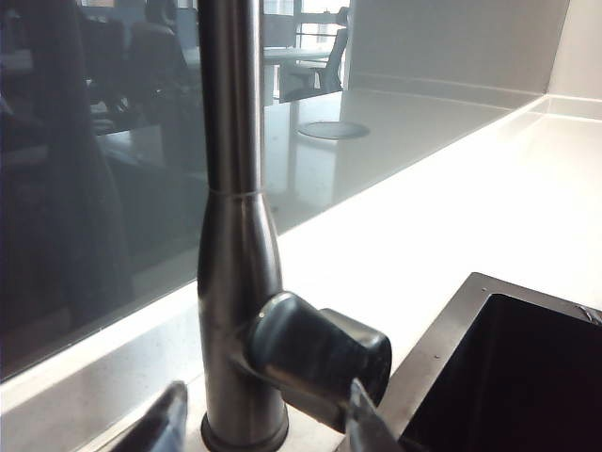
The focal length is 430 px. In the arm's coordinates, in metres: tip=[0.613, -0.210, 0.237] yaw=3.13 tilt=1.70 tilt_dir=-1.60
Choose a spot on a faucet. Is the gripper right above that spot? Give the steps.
Faucet: pixel (297, 353)
Where the gripper would land: below the image
Offset right in the image ≈ 0.003 m
Offset up in the image ≈ 0.055 m
Image right, in the arm's axes = (cos(yaw), sin(yaw)) = (cos(3.13), sin(3.13)) = (-1.000, 0.012)
Image up, in the arm's axes = (-sin(yaw), cos(yaw)) = (-0.012, -1.000)
Move = offset right × image right + offset up × image up = 0.003 × (-1.000, 0.012) + 0.055 × (-0.012, -1.000) = (-0.004, -0.055) m
Target = tip + move = (0.613, -0.210) + (-0.004, -0.055) = (0.609, -0.265) m
Length of the move = √((-0.004)² + (-0.055)²) = 0.055 m
Lined up (within 0.02 m)? 0.055 ≥ 0.02, so no
